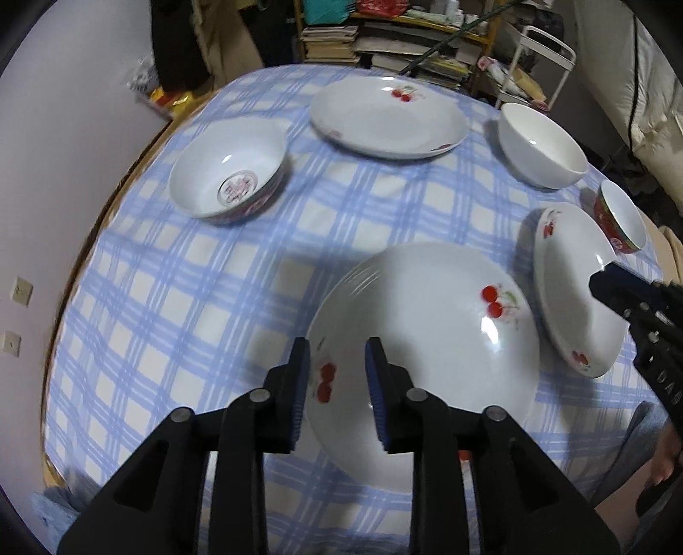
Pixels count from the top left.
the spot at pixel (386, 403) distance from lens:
7.5 cm
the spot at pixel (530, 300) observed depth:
19.6 cm
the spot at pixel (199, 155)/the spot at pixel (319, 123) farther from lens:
the spot at pixel (319, 123)
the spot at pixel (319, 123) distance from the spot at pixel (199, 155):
12.9 cm
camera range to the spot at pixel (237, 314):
19.6 cm
